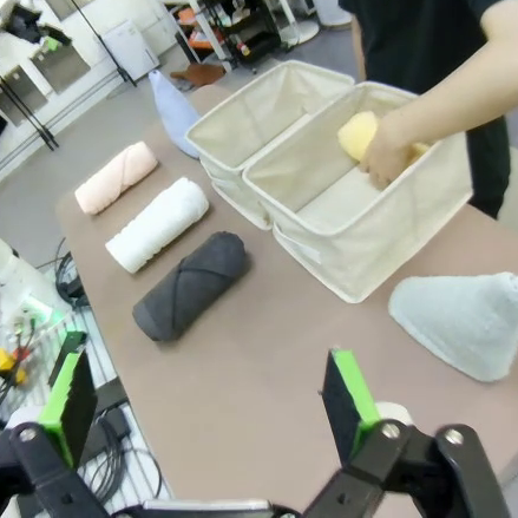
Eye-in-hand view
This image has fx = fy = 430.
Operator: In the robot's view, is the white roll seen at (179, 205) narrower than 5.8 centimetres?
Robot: no
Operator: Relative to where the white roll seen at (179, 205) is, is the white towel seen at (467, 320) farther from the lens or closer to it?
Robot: closer
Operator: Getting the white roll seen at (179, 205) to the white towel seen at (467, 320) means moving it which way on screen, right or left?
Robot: right
